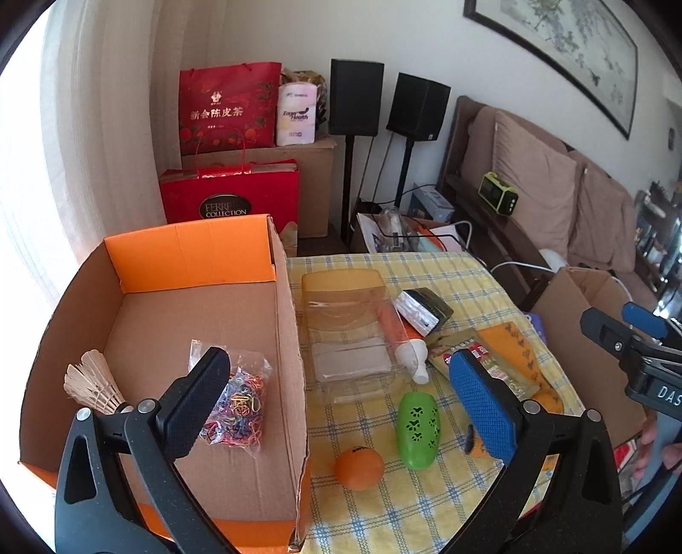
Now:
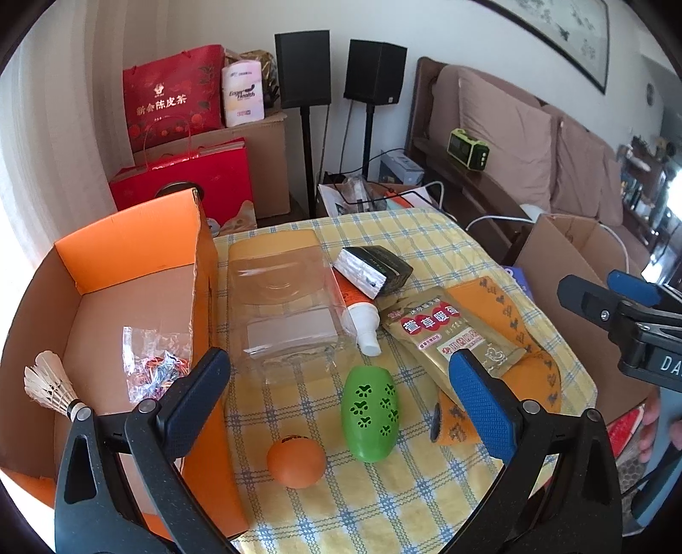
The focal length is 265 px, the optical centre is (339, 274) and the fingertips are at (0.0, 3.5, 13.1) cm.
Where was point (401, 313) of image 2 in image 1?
[443, 350]
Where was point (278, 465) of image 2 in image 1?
[346, 470]
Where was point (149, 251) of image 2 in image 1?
[211, 264]
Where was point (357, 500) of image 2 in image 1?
[401, 502]
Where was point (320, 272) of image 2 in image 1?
[376, 307]
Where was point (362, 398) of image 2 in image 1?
[415, 418]
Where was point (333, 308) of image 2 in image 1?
[389, 341]
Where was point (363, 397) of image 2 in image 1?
[416, 417]
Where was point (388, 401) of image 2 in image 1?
[434, 421]
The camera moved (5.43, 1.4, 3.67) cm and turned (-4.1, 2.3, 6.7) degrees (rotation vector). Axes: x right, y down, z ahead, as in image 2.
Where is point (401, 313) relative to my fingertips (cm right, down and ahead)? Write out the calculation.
Match in image 1: (443, 350)
Lens distortion: too large to triangulate
Estimated depth ≈ 24.3 cm
Right of the camera ≈ 5.9 cm
Down from the camera ≈ 3.8 cm
From the fingertips = (right, down, depth) - fingertips = (5.9, 3.8, 24.3) - (0.0, 3.5, 13.1) = (5.9, 0.3, 11.2) cm
Would the fingertips close on that exact spot? no
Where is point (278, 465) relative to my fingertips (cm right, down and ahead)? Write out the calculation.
Match in image 1: (346, 470)
Lens distortion: too large to triangulate
Estimated depth ≈ 12.9 cm
Right of the camera ≈ -3.7 cm
Down from the camera ≈ 11.8 cm
From the fingertips = (right, down, depth) - fingertips = (-3.7, 11.8, 12.9) - (0.0, 3.5, 13.1) = (-3.7, 8.3, -0.2) cm
Would the fingertips close on that exact spot? no
